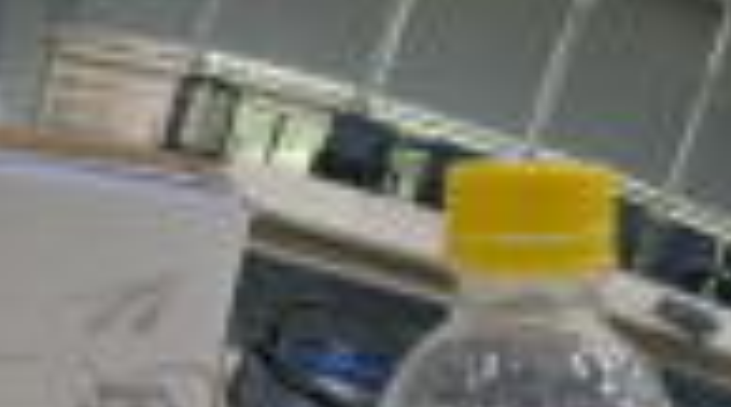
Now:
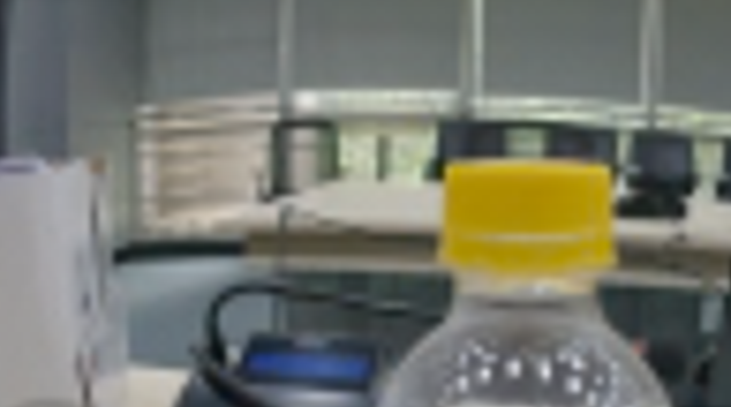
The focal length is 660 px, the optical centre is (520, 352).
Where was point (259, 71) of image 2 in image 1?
[182, 21]
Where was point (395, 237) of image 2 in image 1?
[311, 235]
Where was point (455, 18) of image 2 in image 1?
[378, 19]
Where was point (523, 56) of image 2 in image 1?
[429, 69]
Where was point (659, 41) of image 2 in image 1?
[559, 87]
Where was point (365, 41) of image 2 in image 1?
[289, 18]
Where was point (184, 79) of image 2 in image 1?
[112, 10]
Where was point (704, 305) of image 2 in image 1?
hidden
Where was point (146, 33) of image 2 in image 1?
out of view
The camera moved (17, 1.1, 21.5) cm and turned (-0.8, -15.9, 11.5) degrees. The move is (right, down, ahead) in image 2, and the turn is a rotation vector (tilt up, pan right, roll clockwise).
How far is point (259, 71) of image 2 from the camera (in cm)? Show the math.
In image 1: (182, 21)
Lens distortion: too large to triangulate
Estimated depth ≈ 437.6 cm
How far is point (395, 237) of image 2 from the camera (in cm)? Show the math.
In image 1: (311, 235)
Lens distortion: too large to triangulate
Estimated depth ≈ 155.7 cm
